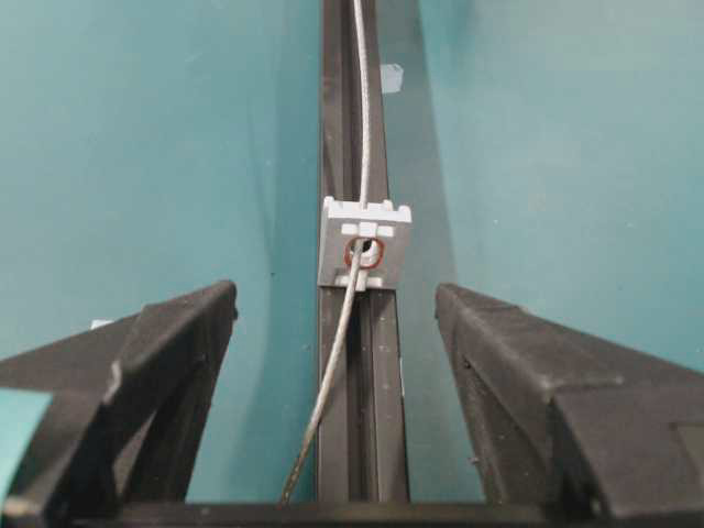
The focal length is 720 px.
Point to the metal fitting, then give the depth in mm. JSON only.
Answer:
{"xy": [363, 244], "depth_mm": 171}

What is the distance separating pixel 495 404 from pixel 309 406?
0.085 metres

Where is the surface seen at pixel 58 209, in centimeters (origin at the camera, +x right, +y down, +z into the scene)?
(-9.5, -2.1, 23.5)

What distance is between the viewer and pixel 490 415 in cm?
12.7

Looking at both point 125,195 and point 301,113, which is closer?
point 125,195

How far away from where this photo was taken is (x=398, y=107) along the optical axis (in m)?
0.285

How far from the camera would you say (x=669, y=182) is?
27.4cm

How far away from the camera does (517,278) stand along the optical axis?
0.238 m

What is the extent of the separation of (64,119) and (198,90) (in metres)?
0.051

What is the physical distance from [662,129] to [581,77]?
0.135 feet

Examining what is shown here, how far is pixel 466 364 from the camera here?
5.33 inches

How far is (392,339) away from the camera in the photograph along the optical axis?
0.569ft

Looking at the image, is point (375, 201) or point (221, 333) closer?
point (221, 333)

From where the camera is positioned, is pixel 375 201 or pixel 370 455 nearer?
pixel 370 455

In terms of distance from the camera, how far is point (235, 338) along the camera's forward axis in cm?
21.3

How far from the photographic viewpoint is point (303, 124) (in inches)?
10.73

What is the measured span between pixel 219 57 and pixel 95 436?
0.769ft

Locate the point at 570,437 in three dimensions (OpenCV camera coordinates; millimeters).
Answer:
(27, 20, 86)
